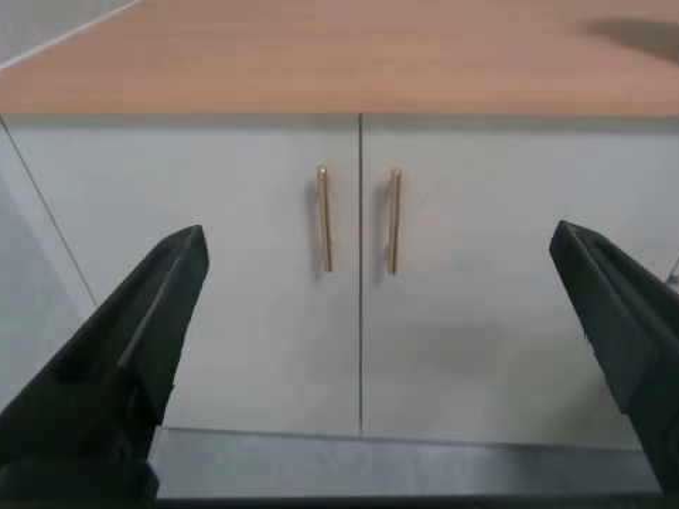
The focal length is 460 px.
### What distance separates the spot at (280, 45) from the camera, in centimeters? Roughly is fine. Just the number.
64

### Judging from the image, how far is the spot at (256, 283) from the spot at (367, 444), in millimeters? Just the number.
553

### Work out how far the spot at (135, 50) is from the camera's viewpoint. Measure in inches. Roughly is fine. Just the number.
25

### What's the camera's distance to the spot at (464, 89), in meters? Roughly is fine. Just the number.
0.49

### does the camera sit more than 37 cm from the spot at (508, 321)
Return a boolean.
true

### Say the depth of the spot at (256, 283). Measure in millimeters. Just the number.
678

